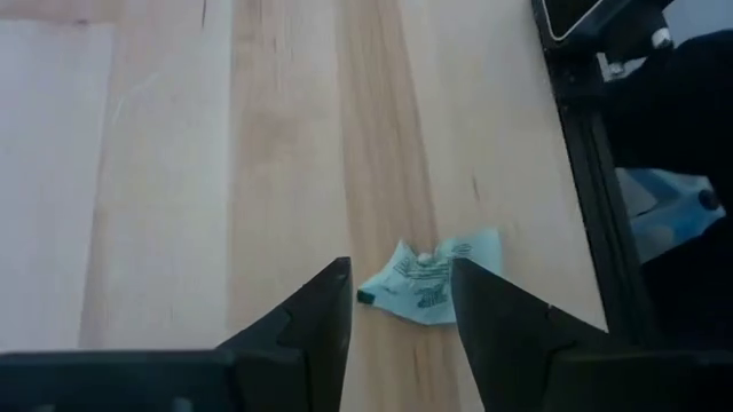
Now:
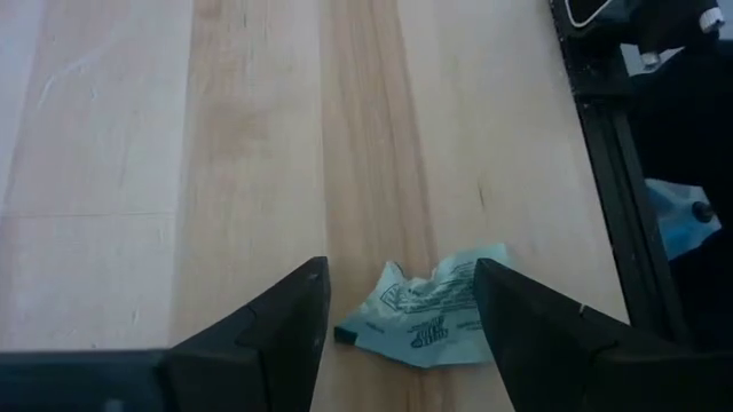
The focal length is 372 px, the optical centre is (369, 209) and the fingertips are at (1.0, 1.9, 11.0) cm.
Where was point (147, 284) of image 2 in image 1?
[206, 267]
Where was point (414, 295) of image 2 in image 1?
[420, 266]
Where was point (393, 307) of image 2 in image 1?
[404, 274]
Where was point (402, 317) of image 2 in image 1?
[411, 282]
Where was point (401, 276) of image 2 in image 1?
[410, 252]
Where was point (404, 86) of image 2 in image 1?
[409, 95]
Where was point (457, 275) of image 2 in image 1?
[456, 252]
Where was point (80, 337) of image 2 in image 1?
[159, 309]
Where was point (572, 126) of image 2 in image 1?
[553, 127]
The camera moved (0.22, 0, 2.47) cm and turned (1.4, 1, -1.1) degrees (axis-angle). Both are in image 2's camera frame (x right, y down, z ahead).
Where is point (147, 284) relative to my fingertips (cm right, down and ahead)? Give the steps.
Same point in image 1: (206, 267)
Lens distortion: small
Without the rotation = (206, 267) rotated by (-1.4, -1, 1.1) degrees = (196, 274)
Parallax in x = 196 - 147 = 49 px
Pixels from centre = 196 - 369 = -173 px
Depth = (focal length * move right - pixels from centre * move ahead) / parallax = (372 * 0.22 - (-173) * 2.47) / 49 = (81.84 - (-427.31)) / 49 = 509.15 / 49 = 10.4 cm
Right of the camera = (x - centre x) * depth / focal length = (147 - 369) * 10.4 / 372 = -6.2 cm
Down from the camera = (y - centre y) * depth / focal length = (284 - 209) * 10.4 / 372 = 2.1 cm
From the fingertips = (right, down, depth) - fingertips = (-6.2, 2.1, 10.4) - (1.0, 1.9, 11.0) = (-7.2, 0.2, -0.6) cm
Between the fingers? no
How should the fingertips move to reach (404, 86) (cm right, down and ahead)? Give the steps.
Same point in image 1: (409, 95)
Lens distortion: small
Without the rotation = (409, 95) rotated by (-1.4, -1, 1.1) degrees = (404, 106)
Parallax in y = 106 - 86 = 20 px
Pixels from centre = 106 - 209 = -103 px
Depth = (focal length * move down - pixels from centre * move ahead) / parallax = (372 * 0 - (-103) * 2.47) / 20 = (0 - (-254.41)) / 20 = 254.41 / 20 = 12.7 cm
Right of the camera = (x - centre x) * depth / focal length = (404 - 369) * 12.7 / 372 = 1.2 cm
Down from the camera = (y - centre y) * depth / focal length = (86 - 209) * 12.7 / 372 = -4.2 cm
From the fingertips = (right, down, depth) - fingertips = (1.2, -4.2, 12.7) - (1.0, 1.9, 11.0) = (0.2, -6.1, 1.7) cm
Between the fingers? no
